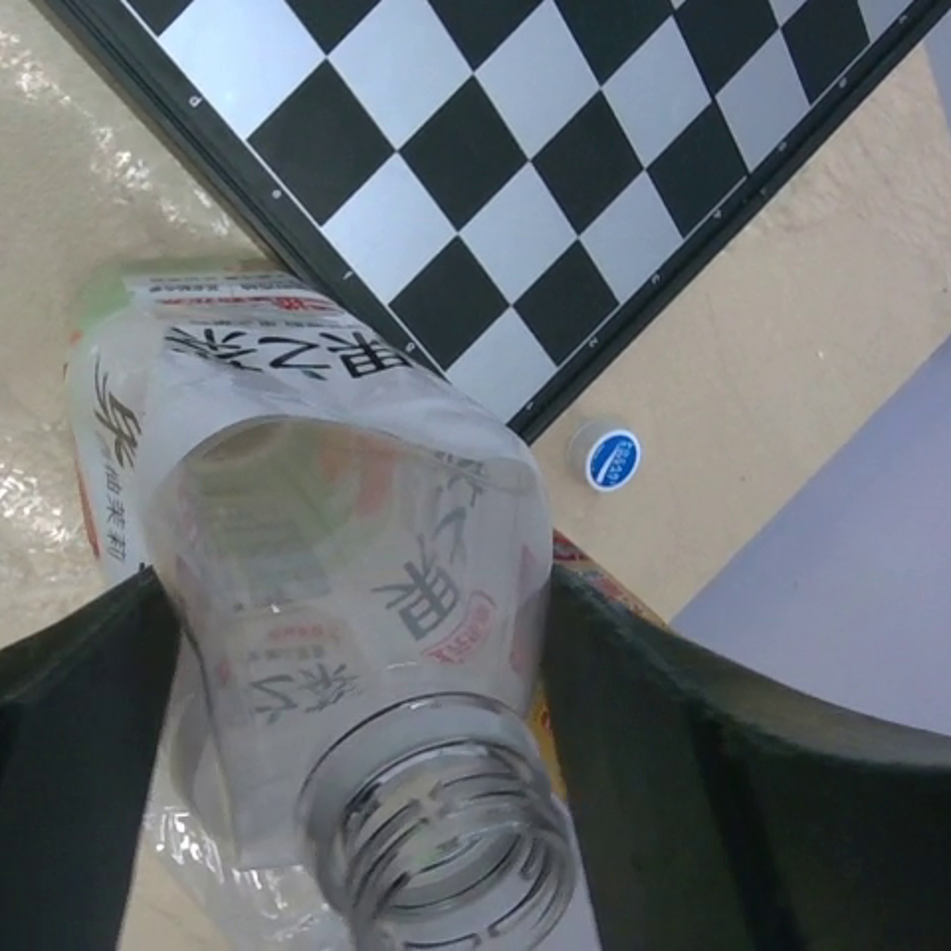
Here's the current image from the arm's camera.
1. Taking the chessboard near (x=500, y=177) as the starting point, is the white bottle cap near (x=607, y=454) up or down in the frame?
Down
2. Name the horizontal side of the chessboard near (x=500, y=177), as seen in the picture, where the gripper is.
Left
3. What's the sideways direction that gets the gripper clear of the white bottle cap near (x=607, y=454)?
Left
